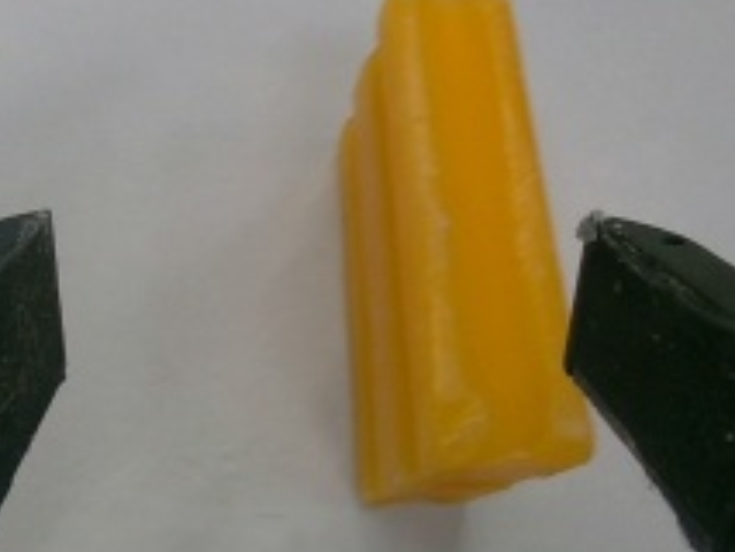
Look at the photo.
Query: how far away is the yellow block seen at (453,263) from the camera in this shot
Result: 142 millimetres
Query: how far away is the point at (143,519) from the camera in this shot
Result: 176 millimetres
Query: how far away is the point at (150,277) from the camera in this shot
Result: 201 millimetres
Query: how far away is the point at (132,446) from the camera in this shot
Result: 182 millimetres
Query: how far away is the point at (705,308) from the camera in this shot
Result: 86 millimetres
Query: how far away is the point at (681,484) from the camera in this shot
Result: 89 millimetres
